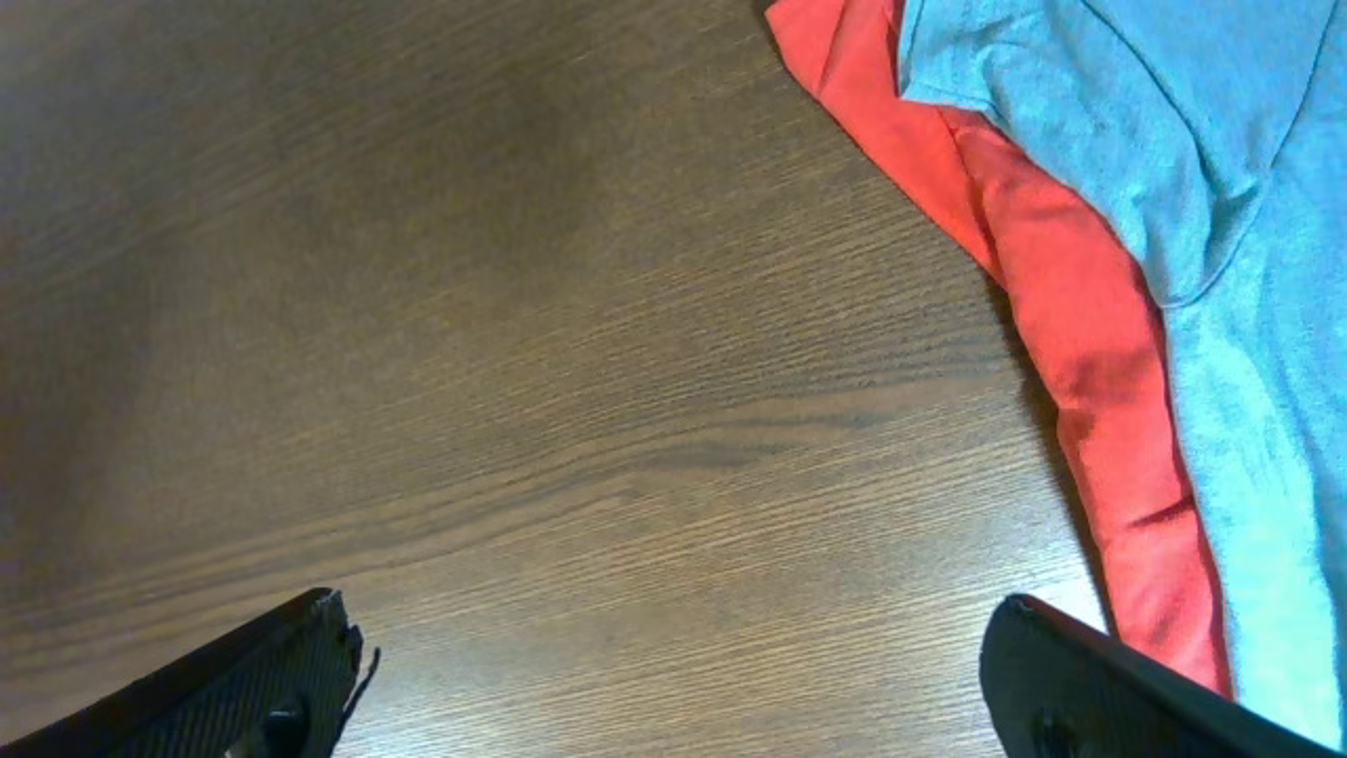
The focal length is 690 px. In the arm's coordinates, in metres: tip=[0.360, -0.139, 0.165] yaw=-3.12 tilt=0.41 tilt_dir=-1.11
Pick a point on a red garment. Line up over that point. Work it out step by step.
Red garment: pixel (1026, 228)
Spot straight below the gripper: (750, 439)
Gap right in the picture ~ 0.091 m
Gap up in the picture ~ 0.077 m
Picture right, in the arm's axes = (cos(yaw), sin(yaw)) = (cos(-3.12), sin(-3.12)) = (-1.000, -0.022)
Picture up, in the arm's axes = (-sin(yaw), cos(yaw)) = (0.022, -1.000)
Move = gap right * picture right + gap up * picture up = 0.091 * (-1.000, -0.022) + 0.077 * (0.022, -1.000) = (-0.089, -0.079) m
New position = tip + move = (0.360, -0.139) + (-0.089, -0.079) = (0.271, -0.218) m
Length of the move = sqrt((-0.089)**2 + (-0.079)**2) = 0.119 m
Lined up before moving (within 0.02 m)? 0.119 >= 0.02, so no
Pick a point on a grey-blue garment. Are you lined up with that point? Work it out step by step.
Grey-blue garment: pixel (1167, 97)
Spot straight below the gripper: (750, 439)
Gap right in the picture ~ 0.126 m
Gap up in the picture ~ 0.114 m
Picture right, in the arm's axes = (cos(yaw), sin(yaw)) = (cos(-3.12), sin(-3.12)) = (-1.000, -0.022)
Picture up, in the arm's axes = (-sin(yaw), cos(yaw)) = (0.022, -1.000)
Move = gap right * picture right + gap up * picture up = 0.126 * (-1.000, -0.022) + 0.114 * (0.022, -1.000) = (-0.123, -0.117) m
New position = tip + move = (0.360, -0.139) + (-0.123, -0.117) = (0.237, -0.256) m
Length of the move = sqrt((-0.123)**2 + (-0.117)**2) = 0.170 m
Lined up (within 0.02 m)? 0.170 >= 0.02, so no
